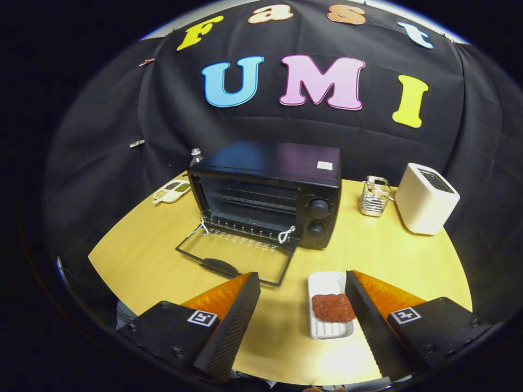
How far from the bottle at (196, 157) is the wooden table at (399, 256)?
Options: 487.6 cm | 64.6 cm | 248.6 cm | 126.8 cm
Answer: 64.6 cm
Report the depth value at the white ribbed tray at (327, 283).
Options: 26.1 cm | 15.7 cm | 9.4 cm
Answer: 26.1 cm
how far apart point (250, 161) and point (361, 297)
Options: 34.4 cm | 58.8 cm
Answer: 34.4 cm
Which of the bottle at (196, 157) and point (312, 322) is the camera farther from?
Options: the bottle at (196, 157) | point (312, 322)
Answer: the bottle at (196, 157)
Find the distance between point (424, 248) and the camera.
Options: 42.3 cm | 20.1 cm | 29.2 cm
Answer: 29.2 cm
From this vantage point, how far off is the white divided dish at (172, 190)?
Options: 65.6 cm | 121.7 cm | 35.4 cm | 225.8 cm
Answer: 65.6 cm
